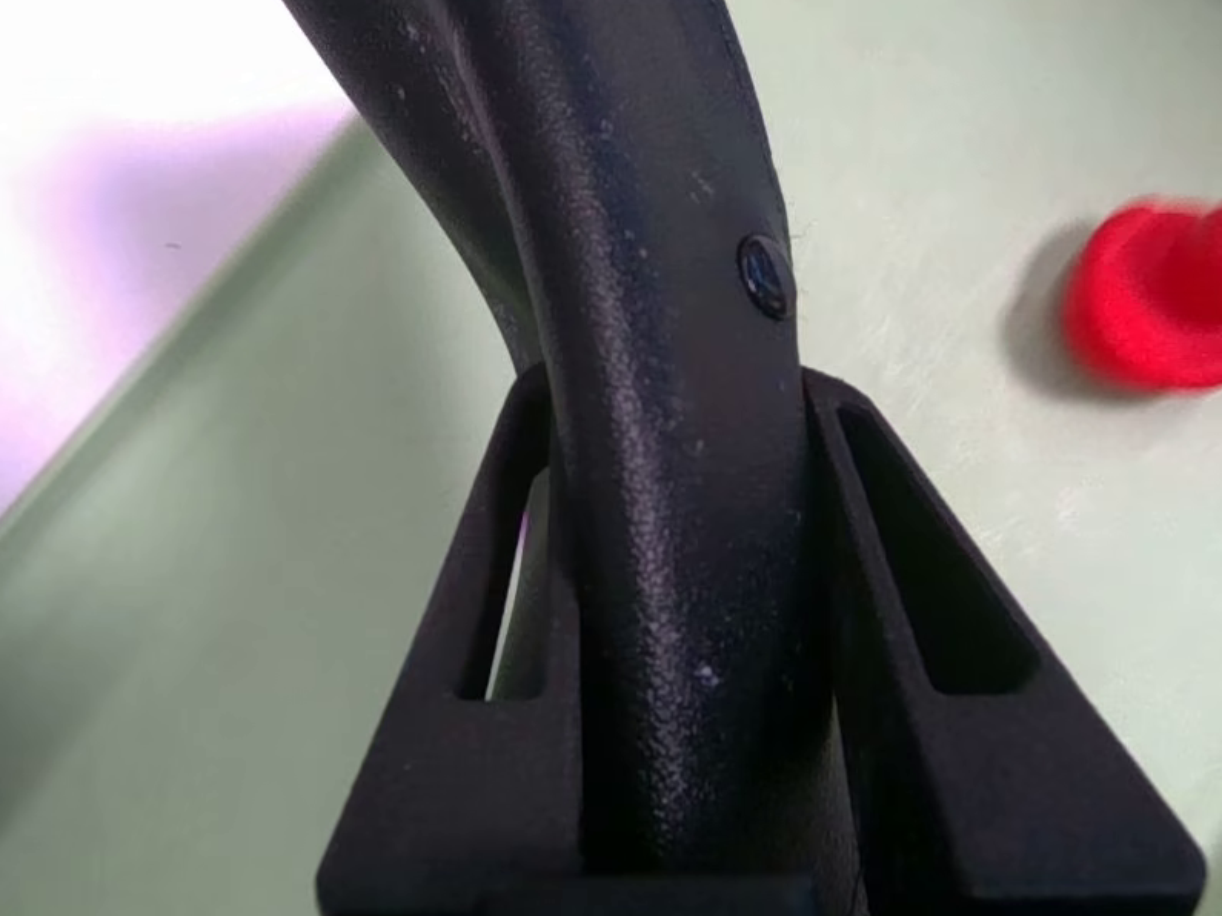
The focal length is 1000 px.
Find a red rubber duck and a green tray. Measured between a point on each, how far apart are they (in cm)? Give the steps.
Red rubber duck: pixel (1188, 274), depth ≈ 21.5 cm
Green tray: pixel (1032, 54), depth ≈ 25.8 cm
Gap in the image plane ≈ 6.6 cm
Depth gap = 25.8 - 21.5 = 4.3 cm
Total distance = √(gap in the image plane² + depth gap²) = √(6.6² + 4.3²) = 7.9 cm
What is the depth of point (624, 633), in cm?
8.4
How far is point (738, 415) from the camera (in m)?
0.092
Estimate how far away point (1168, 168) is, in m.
0.255
